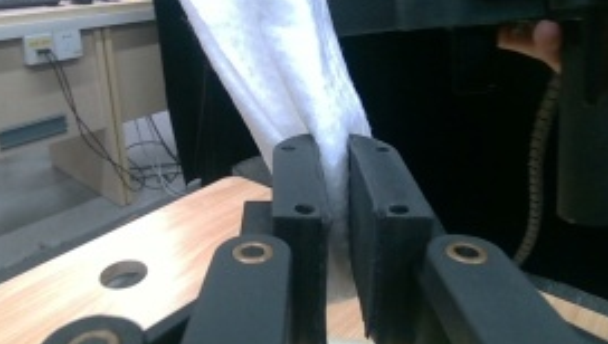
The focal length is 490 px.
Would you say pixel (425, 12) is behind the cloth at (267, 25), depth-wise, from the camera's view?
yes
